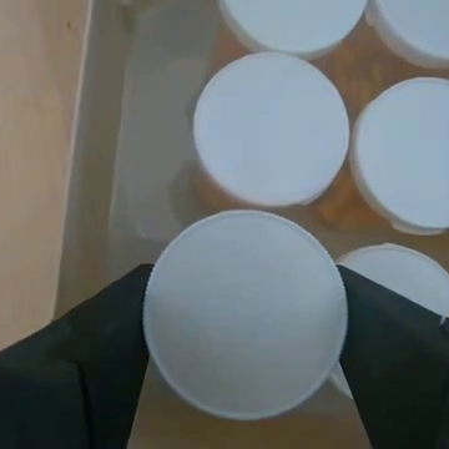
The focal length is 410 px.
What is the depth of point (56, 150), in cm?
18.5
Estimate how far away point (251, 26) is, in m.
0.117
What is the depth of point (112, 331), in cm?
7.4
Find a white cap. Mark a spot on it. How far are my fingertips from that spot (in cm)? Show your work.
Where the fingertips would meet: pixel (238, 295), depth ~ 10.9 cm
White cap: pixel (245, 298), depth ~ 8.6 cm
Ahead = object depth - fingertip depth = 8.6 - 10.9 = -2.3 cm
Right of the fingertips ~ -0.1 cm
Down from the fingertips ~ -0.3 cm
Straight-line distance = sqrt(ahead**2 + right**2 + down**2) = sqrt((-2.3)**2 + (-0.1)**2 + (-0.3)**2) = 2.3 cm
